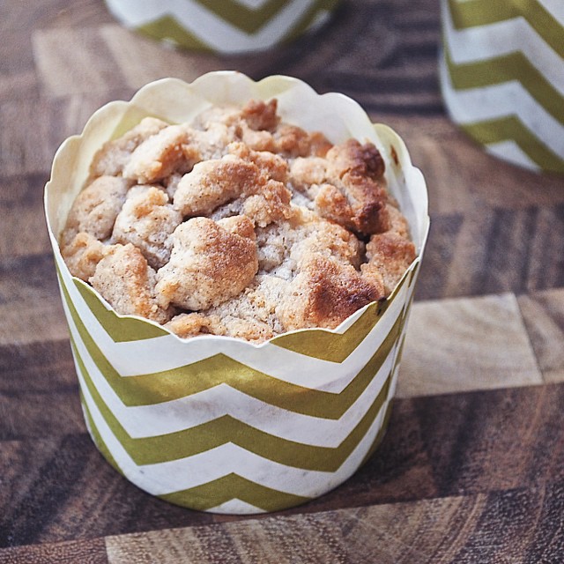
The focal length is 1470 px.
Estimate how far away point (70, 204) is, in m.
0.289
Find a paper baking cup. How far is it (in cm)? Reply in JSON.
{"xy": [232, 382], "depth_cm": 25.4}
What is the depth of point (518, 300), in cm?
33.0
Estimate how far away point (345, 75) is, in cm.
38.8
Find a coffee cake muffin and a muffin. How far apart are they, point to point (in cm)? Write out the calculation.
Coffee cake muffin: at (237, 226), depth ≈ 26.7 cm
Muffin: at (235, 312), depth ≈ 26.2 cm
Gap in the image plane ≈ 1.5 cm
Depth gap = 26.7 − 26.2 = 0.5 cm
Distance = √(gap in the image plane² + depth gap²) = √(1.5² + 0.5²) = 1.6 cm
